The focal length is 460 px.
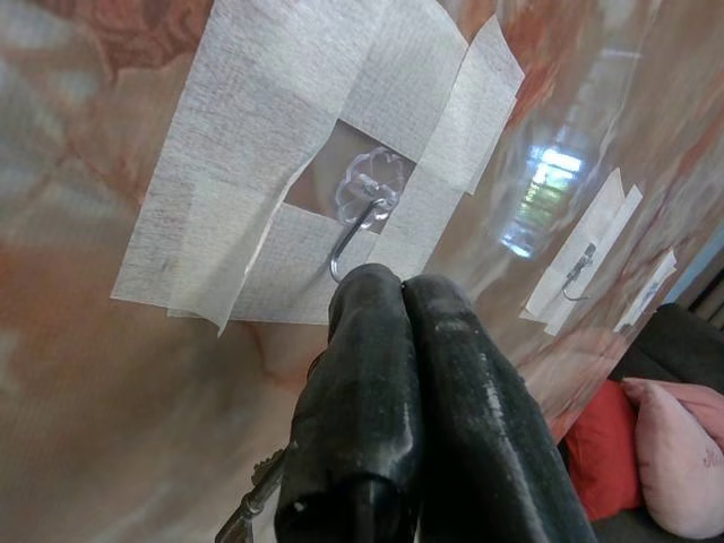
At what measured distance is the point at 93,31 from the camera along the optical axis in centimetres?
7.1

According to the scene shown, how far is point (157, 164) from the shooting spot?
0.087m

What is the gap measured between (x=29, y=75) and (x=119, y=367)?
64 millimetres

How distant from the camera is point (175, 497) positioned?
0.467 feet

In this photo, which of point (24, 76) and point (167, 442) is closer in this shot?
point (24, 76)

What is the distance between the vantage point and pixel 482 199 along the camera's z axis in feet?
0.547

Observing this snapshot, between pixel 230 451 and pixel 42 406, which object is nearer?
pixel 42 406

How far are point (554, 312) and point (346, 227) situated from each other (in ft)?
0.717

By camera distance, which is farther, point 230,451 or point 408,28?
point 230,451

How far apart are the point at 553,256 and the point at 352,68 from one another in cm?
18.1

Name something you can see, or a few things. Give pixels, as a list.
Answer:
- metal key (251, 507)
- clear adhesive hook (360, 221)

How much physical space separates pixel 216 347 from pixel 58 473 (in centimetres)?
4.6

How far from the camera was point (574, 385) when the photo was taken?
1.595ft

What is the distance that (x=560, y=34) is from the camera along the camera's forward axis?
0.484 feet

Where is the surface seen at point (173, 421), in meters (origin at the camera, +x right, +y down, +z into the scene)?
(-0.051, 0.043, 0.125)

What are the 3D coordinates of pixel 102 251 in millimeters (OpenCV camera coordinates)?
(-50, -2, 89)

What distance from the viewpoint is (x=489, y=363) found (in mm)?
63

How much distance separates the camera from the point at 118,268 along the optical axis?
0.304 ft
